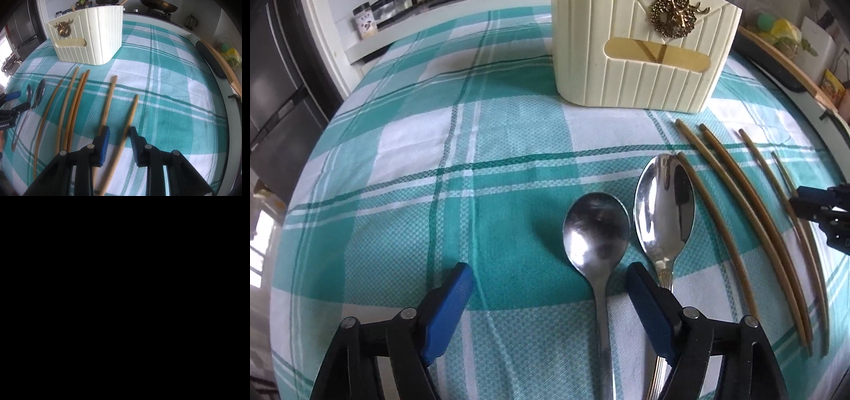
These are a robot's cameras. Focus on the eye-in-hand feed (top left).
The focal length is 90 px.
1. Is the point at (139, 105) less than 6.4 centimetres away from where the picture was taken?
no
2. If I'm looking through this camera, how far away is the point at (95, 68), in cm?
18.1
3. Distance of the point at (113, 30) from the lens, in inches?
5.7
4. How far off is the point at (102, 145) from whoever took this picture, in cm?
7.8
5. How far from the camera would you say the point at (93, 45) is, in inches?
5.5
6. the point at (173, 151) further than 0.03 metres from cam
yes
